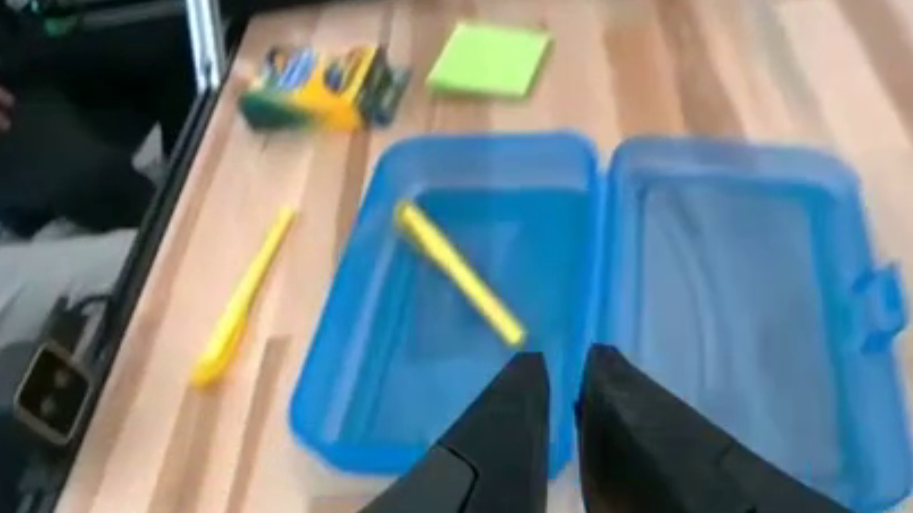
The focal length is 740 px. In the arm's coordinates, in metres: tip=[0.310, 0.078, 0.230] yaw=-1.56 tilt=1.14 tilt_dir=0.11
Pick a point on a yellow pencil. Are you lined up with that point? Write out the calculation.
Yellow pencil: at (223, 343)
Spot straight below the gripper: below the picture
Error right in the picture ≈ -0.214 m
Error up in the picture ≈ 0.197 m
Picture right, in the arm's axes = (cos(yaw), sin(yaw)) = (cos(-1.56), sin(-1.56)) = (0.011, -1.000)
Picture up, in the arm's axes = (-sin(yaw), cos(yaw)) = (1.000, 0.011)
Move = error right × picture right + error up × picture up = -0.214 × (0.011, -1.000) + 0.197 × (1.000, 0.011) = (0.195, 0.216) m
Goal = tip + move = (0.310, 0.078) + (0.195, 0.216) = (0.505, 0.294) m
Length of the move = √(0.195² + 0.216²) = 0.291 m
Lined up (within 0.02 m)? 0.291 ≥ 0.02, so no
